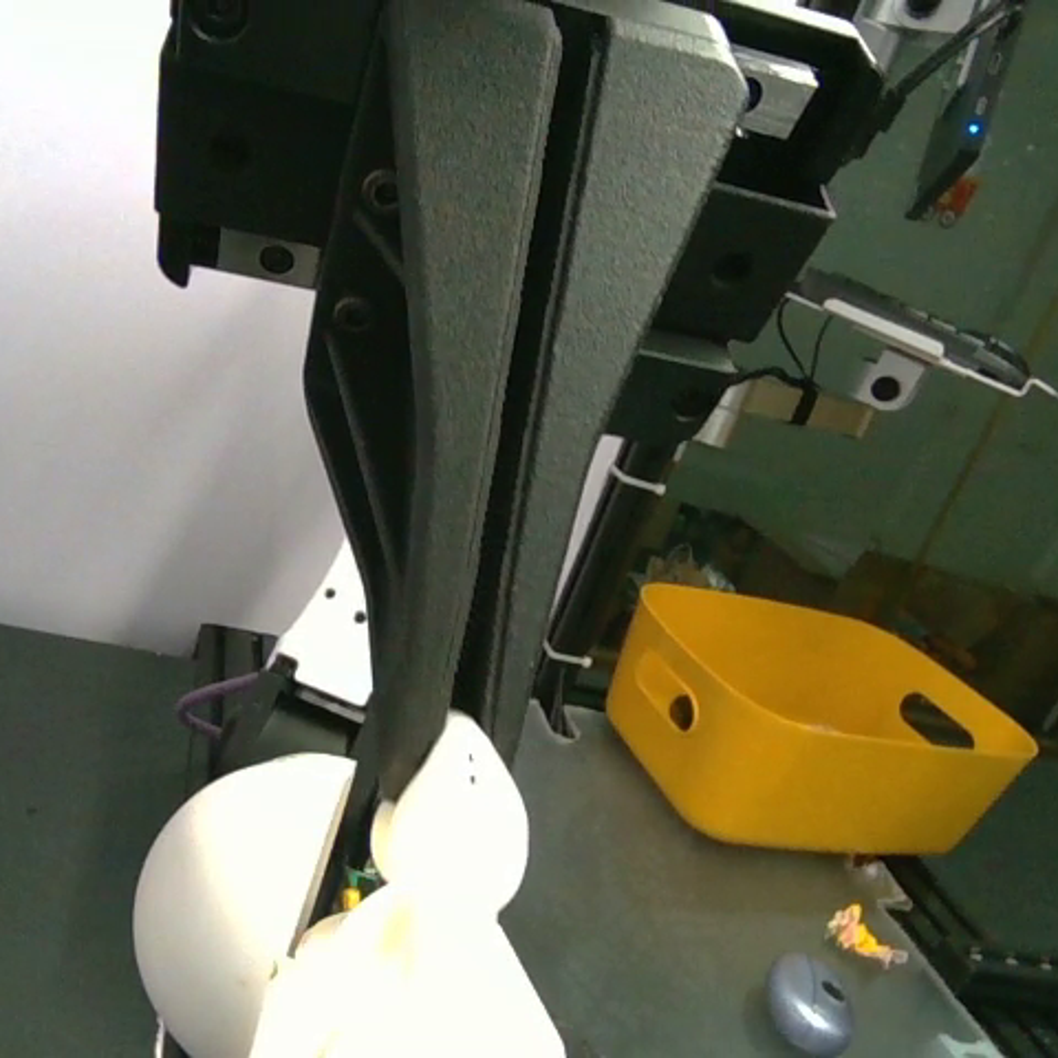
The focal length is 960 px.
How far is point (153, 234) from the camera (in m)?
0.62
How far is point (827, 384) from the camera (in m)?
0.80
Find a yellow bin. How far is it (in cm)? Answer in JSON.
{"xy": [807, 732], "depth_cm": 64.1}
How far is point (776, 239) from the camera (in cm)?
14.9
